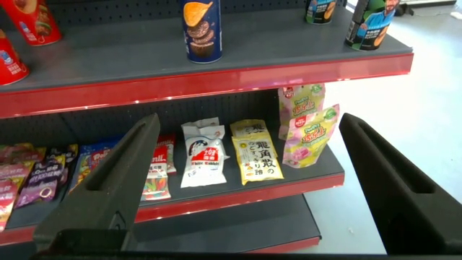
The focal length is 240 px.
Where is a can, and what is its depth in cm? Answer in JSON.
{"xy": [201, 10], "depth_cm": 35.8}
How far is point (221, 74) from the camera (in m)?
0.406
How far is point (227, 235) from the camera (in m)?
1.029
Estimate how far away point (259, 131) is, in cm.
87.0
